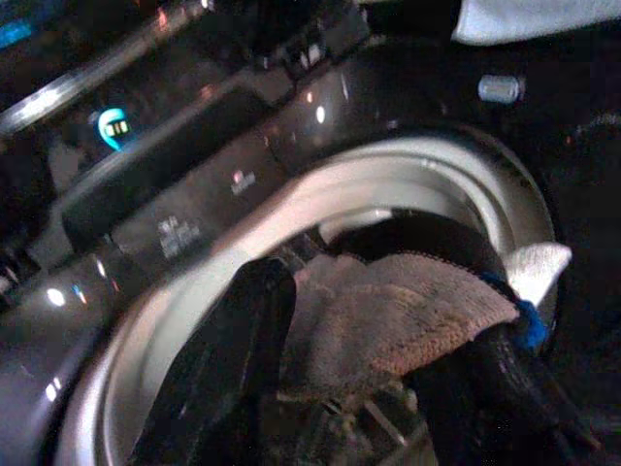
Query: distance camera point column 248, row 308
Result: 7.5 cm
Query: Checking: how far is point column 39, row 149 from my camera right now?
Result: 31.0 cm
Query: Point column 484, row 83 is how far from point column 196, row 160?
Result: 26.4 cm
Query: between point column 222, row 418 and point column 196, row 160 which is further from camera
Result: point column 196, row 160
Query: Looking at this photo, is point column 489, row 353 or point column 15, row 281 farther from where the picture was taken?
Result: point column 15, row 281
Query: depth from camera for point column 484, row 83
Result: 34.4 cm
